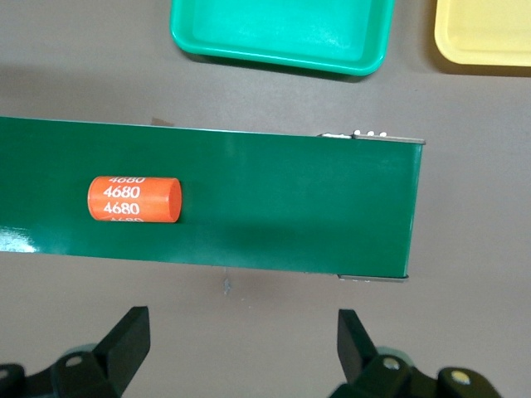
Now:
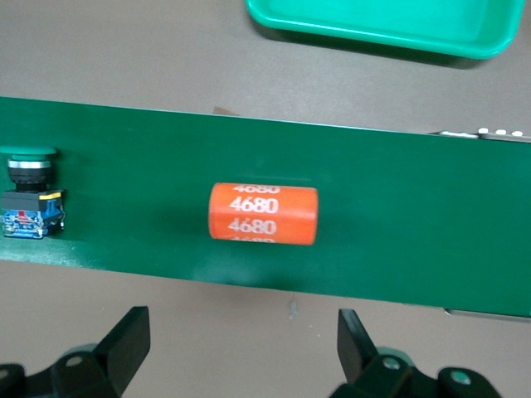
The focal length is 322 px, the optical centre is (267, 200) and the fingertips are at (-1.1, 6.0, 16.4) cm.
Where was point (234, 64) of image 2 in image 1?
[166, 82]
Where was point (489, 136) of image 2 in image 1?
[359, 136]
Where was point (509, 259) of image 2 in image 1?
[381, 232]
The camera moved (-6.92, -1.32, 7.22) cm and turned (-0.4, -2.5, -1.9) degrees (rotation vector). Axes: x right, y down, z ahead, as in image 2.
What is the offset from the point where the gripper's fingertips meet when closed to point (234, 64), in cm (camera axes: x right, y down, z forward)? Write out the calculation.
Match in image 1: (166, 82)
Lens distortion: small
Without the rotation = (166, 82) rotated by (0.4, 2.5, 1.9) degrees = (185, 78)
Shift in x = 185 - 234 = -49 px
Pixels from centre = 185 - 267 = -82 px
Depth = (focal length × move right - pixels from centre × move ahead) / shift = (322 × (-6.92) - (-82) × 7.22) / (-49) = (-2228.24 - (-592.04)) / (-49) = -1636.2 / (-49) = 33.4 cm
Right of the camera ≈ -3.5 cm
Down from the camera ≈ -14.3 cm
From the fingertips = (right, down, depth) - fingertips = (-3.5, -14.3, 33.4) - (-1.1, 6.0, 16.4) = (-2.4, -20.3, 17.0) cm
Between the fingers? no
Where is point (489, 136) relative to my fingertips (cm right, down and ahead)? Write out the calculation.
Match in image 1: (359, 136)
Lens distortion: small
Without the rotation = (359, 136) rotated by (0.4, 2.5, 1.9) degrees = (377, 136)
Shift in x = 377 - 489 = -112 px
Pixels from centre = 377 - 267 = 110 px
Depth = (focal length × move right - pixels from centre × move ahead) / shift = (322 × (-6.92) - 110 × 7.22) / (-112) = (-2228.24 - 794.2) / (-112) = -3022.44 / (-112) = 27.0 cm
Right of the camera ≈ 18.9 cm
Down from the camera ≈ -5.4 cm
From the fingertips = (right, down, depth) - fingertips = (18.9, -5.4, 27.0) - (-1.1, 6.0, 16.4) = (20.0, -11.4, 10.6) cm
Between the fingers? no
